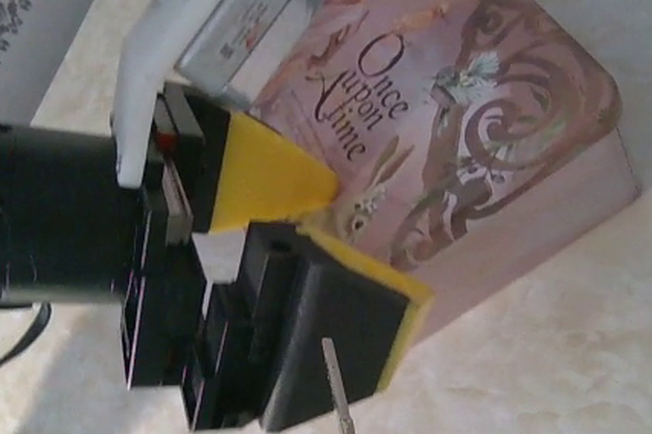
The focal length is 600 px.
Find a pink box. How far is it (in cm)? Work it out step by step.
Pixel: (462, 116)
Edge pixels: (312, 221), (536, 3)
Span in the image = sqrt((536 - 312)**2 + (221 - 3)**2) = 313 px
Actual span ~ 14.0 cm
Distance = focal length * actual span / span in the image = 600 * 14.0 / 313 = 26.8 cm
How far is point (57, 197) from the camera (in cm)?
17.3
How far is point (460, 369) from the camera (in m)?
0.315
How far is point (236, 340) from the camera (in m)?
0.164
